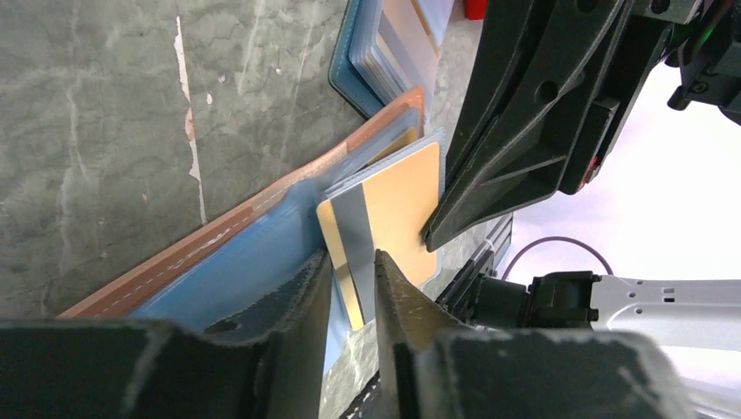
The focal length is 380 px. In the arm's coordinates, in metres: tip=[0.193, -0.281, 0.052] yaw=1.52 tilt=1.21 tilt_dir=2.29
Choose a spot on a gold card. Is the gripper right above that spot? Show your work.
Gold card: at (403, 201)
Where the gripper would land: (349, 255)
Error right in the image ≈ 0.017 m
Error up in the image ≈ 0.021 m
Image right, in the arm's axes = (cos(yaw), sin(yaw)) = (cos(1.52), sin(1.52)) = (0.051, 0.999)
Image up, in the arm's axes = (-sin(yaw), cos(yaw)) = (-0.999, 0.051)
Move = error right · image right + error up · image up = 0.017 · (0.051, 0.999) + 0.021 · (-0.999, 0.051) = (-0.020, 0.018) m
New position = tip + move = (0.193, -0.281) + (-0.020, 0.018) = (0.173, -0.263) m
Length of the move = √((-0.020)² + 0.018²) = 0.027 m
Lined up (within 0.02 m)? 0.027 ≥ 0.02, so no
